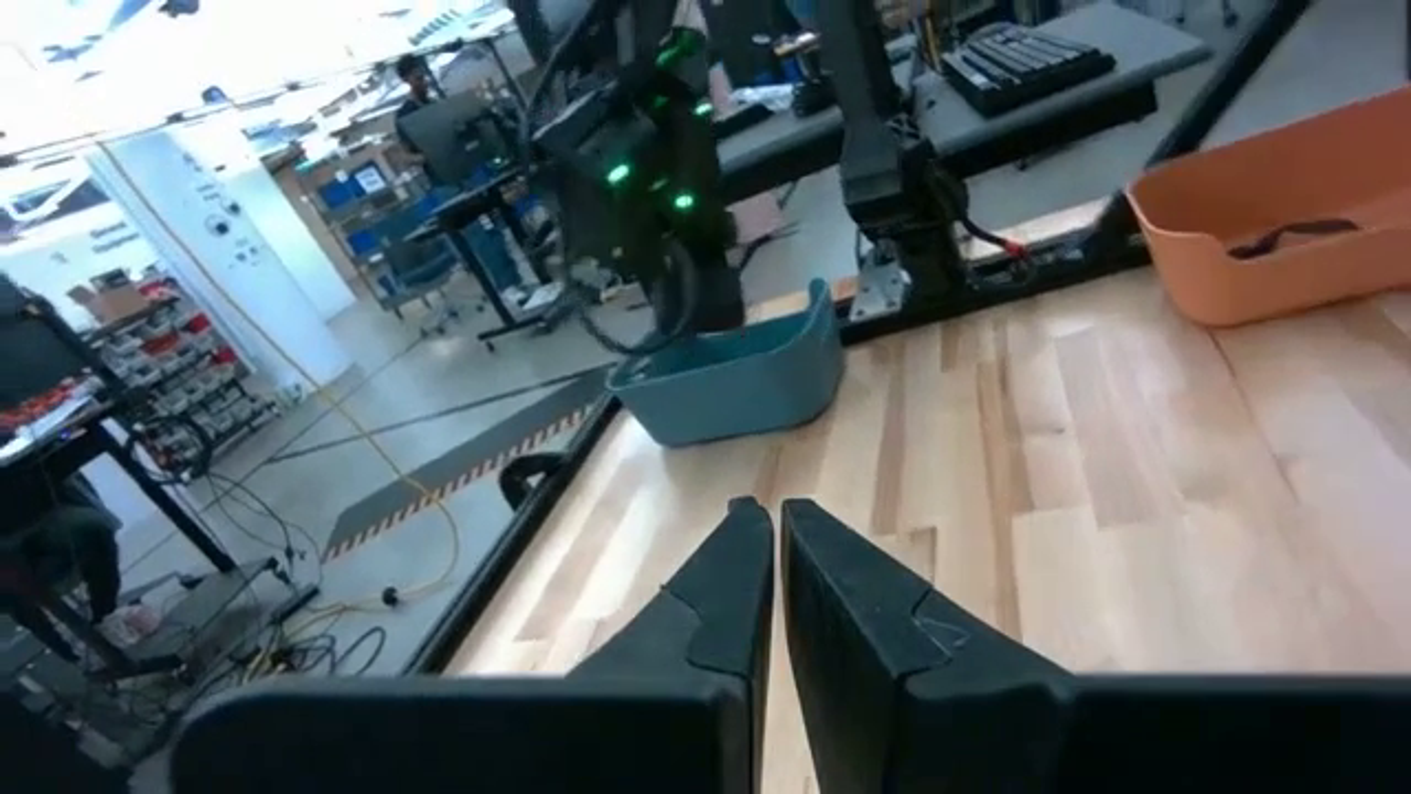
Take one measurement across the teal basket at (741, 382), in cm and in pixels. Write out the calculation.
Actual span ≈ 19.0 cm
Edge pixels: (641, 423), (838, 339)
Span in pixels = √((838 − 641)² + (423 − 339)²) = 214 px
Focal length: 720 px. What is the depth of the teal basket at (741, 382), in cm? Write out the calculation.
Depth = focal length × actual span / span in pixels = 720 × 19.0 / 214 = 63.9 cm
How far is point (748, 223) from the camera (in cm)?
409.6
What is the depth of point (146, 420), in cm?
300.4
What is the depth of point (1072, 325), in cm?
55.6
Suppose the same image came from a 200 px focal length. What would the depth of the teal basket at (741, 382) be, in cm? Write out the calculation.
Depth = focal length × actual span / span in pixels = 200 × 19.0 / 214 = 17.8 cm
